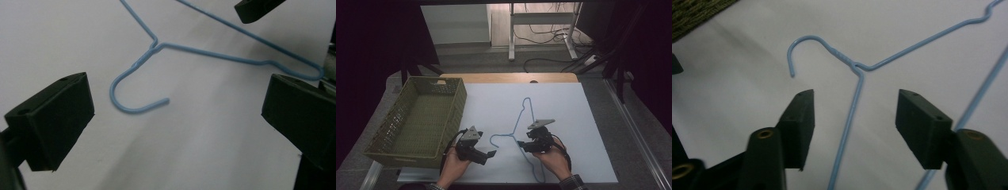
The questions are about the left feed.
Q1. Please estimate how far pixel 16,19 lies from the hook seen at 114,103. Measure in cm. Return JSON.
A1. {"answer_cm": 17.2}

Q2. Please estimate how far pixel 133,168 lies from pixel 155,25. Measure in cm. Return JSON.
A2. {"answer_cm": 18.3}

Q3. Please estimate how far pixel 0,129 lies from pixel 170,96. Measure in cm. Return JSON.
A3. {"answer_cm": 15.0}

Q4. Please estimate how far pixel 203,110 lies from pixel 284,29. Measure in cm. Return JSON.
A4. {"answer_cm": 21.1}

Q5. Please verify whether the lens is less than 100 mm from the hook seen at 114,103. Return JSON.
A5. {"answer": false}

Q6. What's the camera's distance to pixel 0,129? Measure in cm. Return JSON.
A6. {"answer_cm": 14.3}

